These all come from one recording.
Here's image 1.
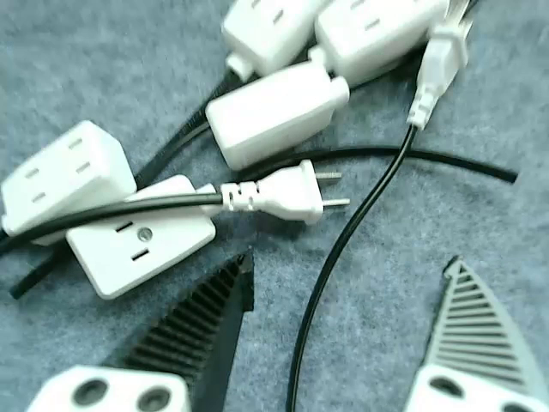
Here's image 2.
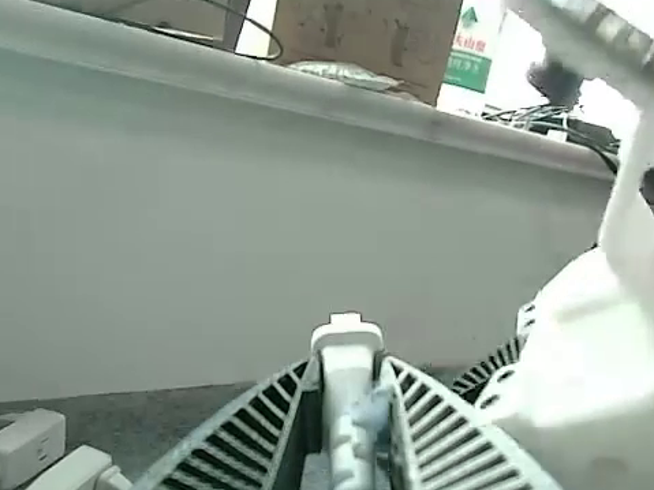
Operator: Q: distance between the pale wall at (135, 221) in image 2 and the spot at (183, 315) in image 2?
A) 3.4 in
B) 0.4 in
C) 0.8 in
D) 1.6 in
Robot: A
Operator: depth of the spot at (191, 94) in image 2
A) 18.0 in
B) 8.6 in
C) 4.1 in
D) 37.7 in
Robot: A
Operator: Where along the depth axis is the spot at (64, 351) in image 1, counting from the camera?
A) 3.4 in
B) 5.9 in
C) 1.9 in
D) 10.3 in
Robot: B
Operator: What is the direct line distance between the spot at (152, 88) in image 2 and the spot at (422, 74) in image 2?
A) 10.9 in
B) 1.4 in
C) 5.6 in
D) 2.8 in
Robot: A
